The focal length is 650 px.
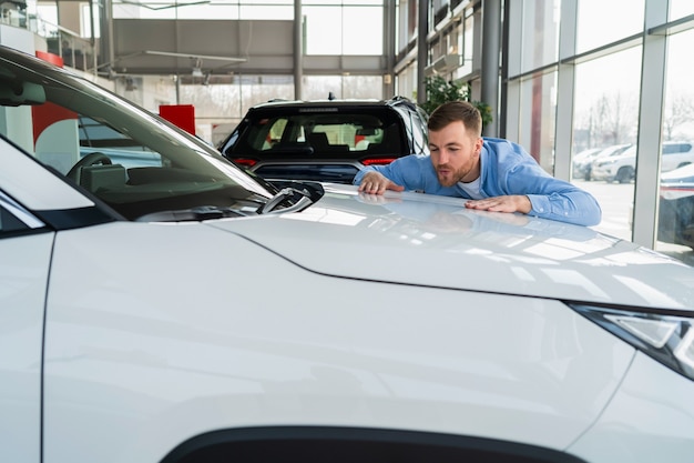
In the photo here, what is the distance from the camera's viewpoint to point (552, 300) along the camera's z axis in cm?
107

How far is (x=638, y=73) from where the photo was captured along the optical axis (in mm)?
7211

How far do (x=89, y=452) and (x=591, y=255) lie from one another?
98 cm

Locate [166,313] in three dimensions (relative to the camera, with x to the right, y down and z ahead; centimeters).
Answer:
(-28, 13, 100)

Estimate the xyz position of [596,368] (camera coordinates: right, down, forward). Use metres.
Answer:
(0.39, 0.21, 1.01)

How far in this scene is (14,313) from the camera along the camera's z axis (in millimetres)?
986

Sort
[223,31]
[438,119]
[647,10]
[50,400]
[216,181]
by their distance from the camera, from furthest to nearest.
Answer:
[223,31]
[647,10]
[438,119]
[216,181]
[50,400]

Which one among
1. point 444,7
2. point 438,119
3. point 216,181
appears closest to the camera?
point 216,181

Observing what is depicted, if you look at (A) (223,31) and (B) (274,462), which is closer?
(B) (274,462)

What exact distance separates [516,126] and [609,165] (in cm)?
368

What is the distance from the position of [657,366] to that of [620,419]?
0.11 m

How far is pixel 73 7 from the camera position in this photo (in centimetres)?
2042

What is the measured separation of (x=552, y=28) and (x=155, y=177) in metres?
9.13

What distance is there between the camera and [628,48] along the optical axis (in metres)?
7.40

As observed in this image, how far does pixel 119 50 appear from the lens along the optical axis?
21.1m

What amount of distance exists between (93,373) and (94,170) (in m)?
0.94

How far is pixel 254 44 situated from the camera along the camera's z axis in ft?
70.0

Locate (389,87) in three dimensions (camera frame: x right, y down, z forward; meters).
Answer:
(1.45, -4.89, 22.14)

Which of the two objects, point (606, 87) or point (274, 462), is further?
point (606, 87)

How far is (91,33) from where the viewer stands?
20.6m

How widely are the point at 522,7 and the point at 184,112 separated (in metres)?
5.87

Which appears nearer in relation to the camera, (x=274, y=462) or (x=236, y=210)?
(x=274, y=462)

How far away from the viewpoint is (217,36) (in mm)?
21125
